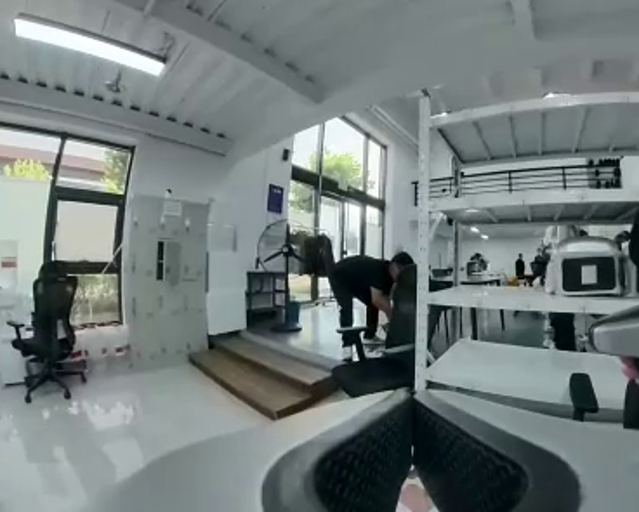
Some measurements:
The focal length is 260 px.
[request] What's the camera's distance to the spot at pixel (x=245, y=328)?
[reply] roughly 3.53 m
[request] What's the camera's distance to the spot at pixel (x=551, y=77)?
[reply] roughly 3.19 m
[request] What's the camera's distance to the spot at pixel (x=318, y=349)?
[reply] roughly 2.60 m
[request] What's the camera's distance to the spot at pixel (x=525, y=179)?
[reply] roughly 5.11 m
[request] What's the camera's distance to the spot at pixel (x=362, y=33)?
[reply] roughly 1.67 m
